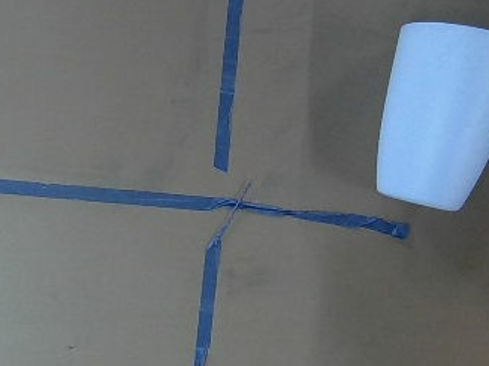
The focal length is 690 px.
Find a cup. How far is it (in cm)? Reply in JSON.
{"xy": [455, 76], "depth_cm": 40.9}
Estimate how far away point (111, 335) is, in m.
0.490
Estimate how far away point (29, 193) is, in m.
0.479
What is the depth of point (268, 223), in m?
0.485
